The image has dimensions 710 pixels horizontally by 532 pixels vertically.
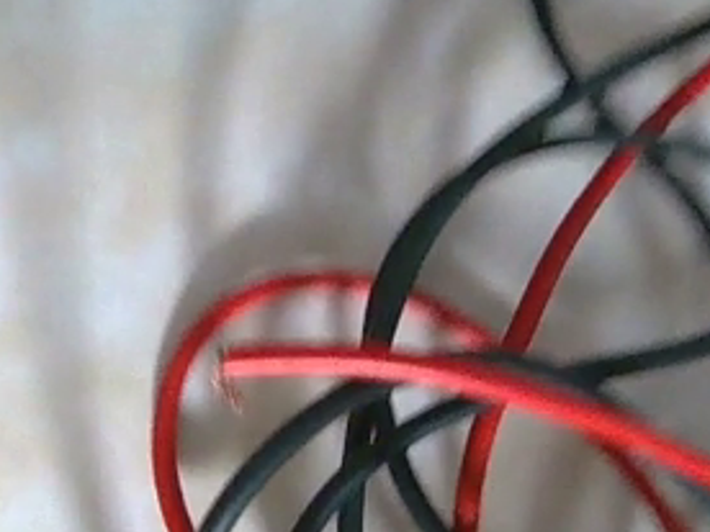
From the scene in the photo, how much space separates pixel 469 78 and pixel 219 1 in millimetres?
40

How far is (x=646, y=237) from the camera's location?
0.158 metres

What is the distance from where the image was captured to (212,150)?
0.145 metres

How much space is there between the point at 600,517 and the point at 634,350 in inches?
0.95

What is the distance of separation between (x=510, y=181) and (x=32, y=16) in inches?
2.96

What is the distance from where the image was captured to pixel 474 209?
0.500 ft

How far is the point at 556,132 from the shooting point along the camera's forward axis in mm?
157

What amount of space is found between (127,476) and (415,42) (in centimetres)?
7.7

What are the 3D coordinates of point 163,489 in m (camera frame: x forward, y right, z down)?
(0.131, -0.025, 0.029)

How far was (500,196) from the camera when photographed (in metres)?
0.154

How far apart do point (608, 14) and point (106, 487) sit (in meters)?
0.106

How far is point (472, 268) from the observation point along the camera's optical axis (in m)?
0.150

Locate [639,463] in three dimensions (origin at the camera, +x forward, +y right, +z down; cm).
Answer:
(14.5, 3.9, 2.7)

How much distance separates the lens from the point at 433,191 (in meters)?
0.145

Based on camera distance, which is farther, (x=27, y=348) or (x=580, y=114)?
(x=580, y=114)

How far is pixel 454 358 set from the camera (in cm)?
11.8

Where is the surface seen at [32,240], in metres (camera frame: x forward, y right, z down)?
(0.137, -0.044, -0.004)

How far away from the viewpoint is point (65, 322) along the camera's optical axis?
0.445 feet

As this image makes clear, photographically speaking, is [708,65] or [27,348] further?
[708,65]

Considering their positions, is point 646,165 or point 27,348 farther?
point 646,165
